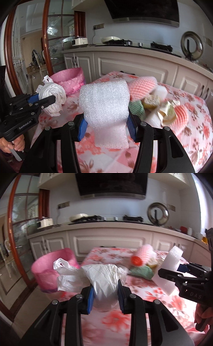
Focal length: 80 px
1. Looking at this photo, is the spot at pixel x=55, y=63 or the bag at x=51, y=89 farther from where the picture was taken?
the spot at pixel x=55, y=63
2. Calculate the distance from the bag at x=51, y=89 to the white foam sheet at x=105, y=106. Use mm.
137mm
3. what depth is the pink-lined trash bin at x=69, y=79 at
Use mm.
374mm
